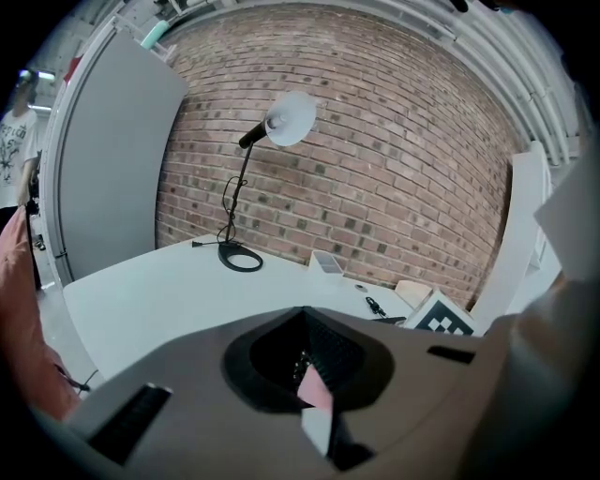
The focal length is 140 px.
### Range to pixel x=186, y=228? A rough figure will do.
Roughly 616mm from the viewpoint.

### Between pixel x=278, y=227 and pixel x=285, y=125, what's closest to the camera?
Looks like pixel x=285, y=125.

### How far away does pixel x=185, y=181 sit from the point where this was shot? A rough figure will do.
That's 561mm.

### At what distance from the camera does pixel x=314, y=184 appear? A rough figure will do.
Close to 533mm.

